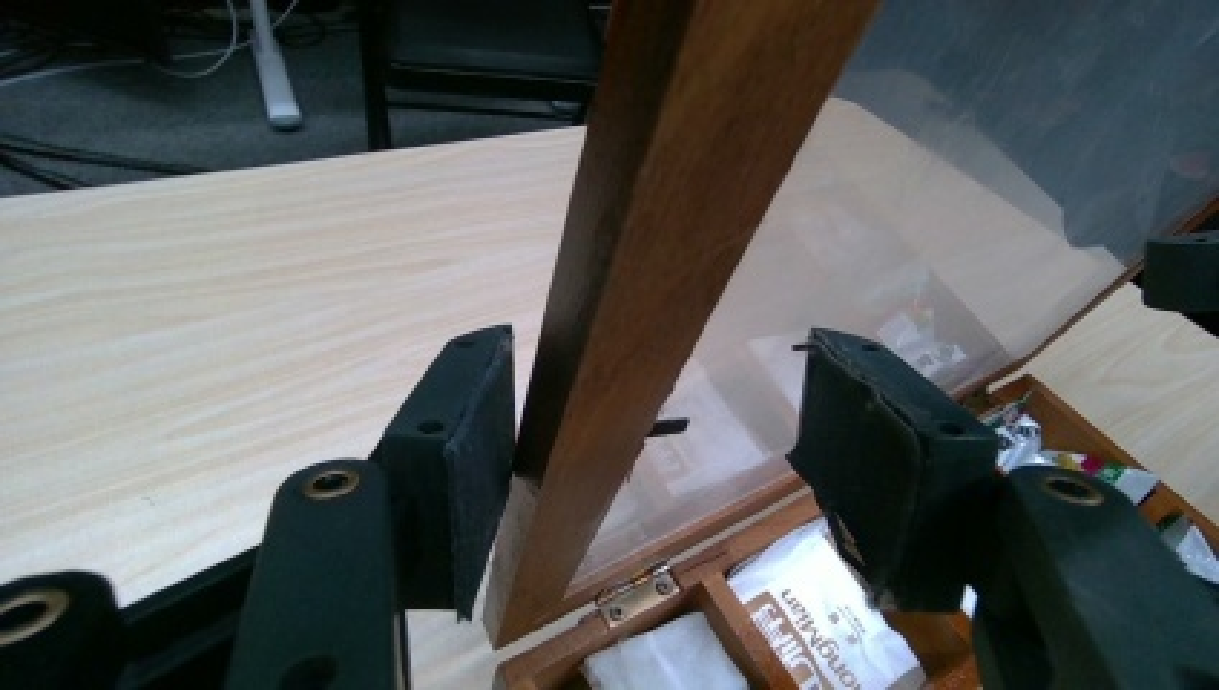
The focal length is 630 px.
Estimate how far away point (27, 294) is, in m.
0.268
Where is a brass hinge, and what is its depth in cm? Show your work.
Location: (648, 587)
Edges: (603, 611), (672, 577)
Size in pixels = √((672 − 603)² + (611 − 577)²) = 77 px
Physical size ≈ 2.3 cm
Depth = focal length × physical size / size in pixels = 630 × 2.3 / 77 = 18.8 cm
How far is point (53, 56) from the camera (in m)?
1.476
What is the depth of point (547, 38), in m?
1.104
